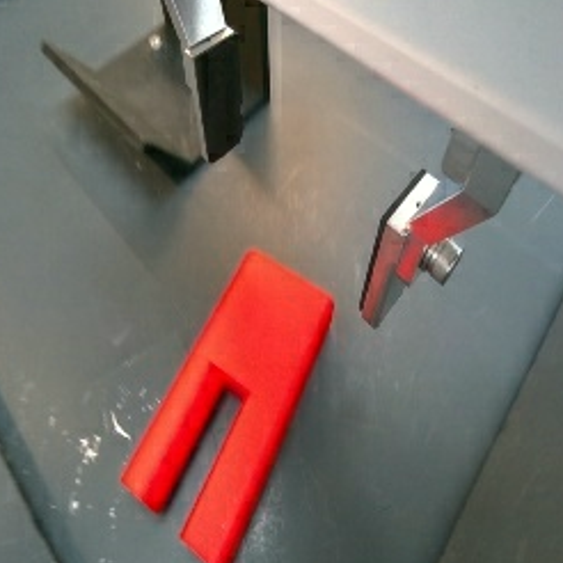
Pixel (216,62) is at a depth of 15 cm.
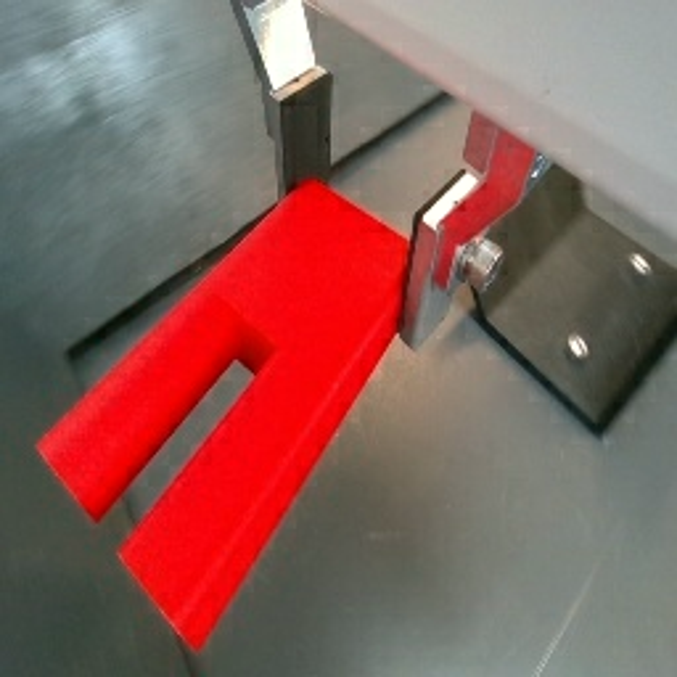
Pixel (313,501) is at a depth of 21 cm.
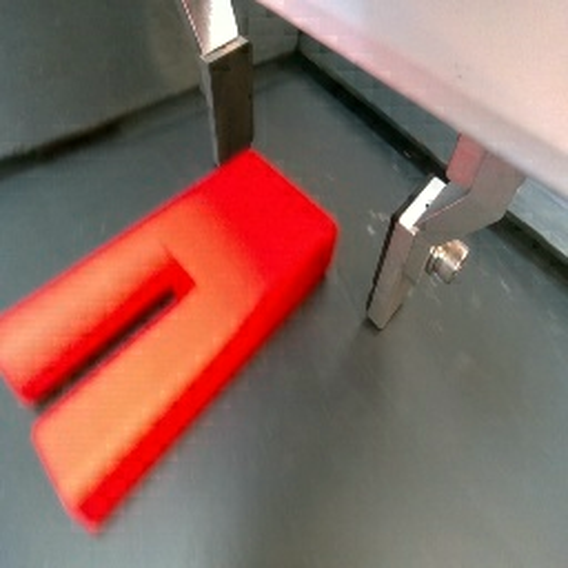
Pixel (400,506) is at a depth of 10 cm.
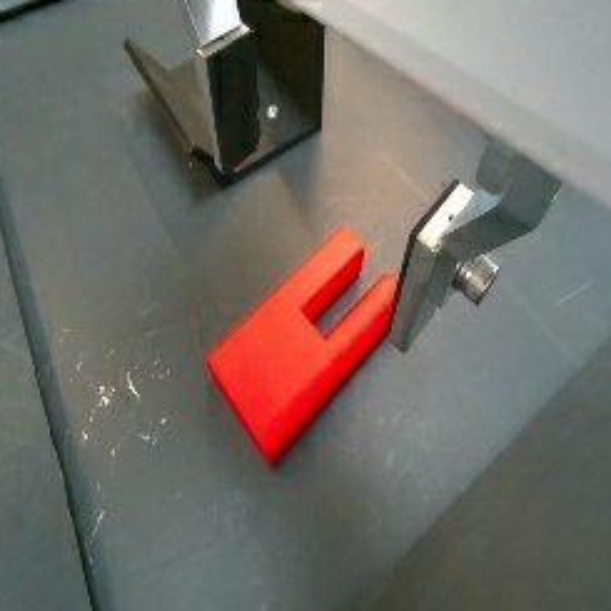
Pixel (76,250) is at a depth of 25 cm.
